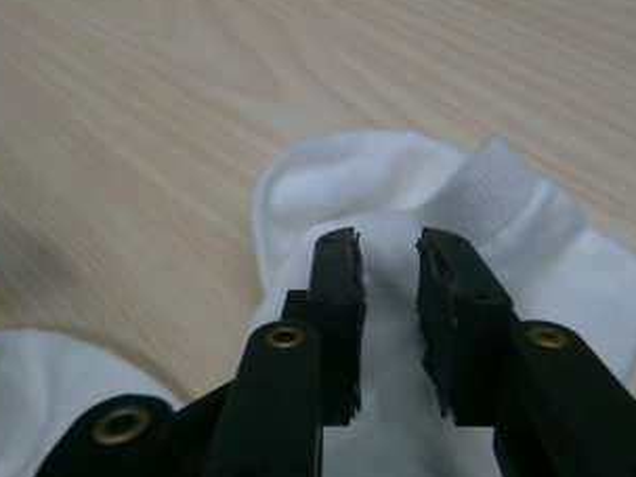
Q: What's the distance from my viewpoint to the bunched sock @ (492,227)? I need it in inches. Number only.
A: 3.6
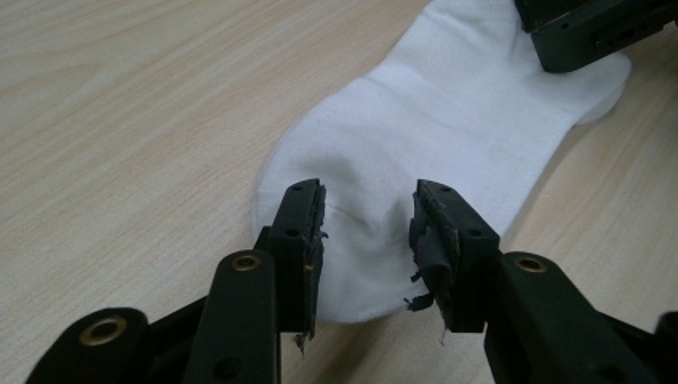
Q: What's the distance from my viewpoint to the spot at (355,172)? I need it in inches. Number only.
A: 4.3
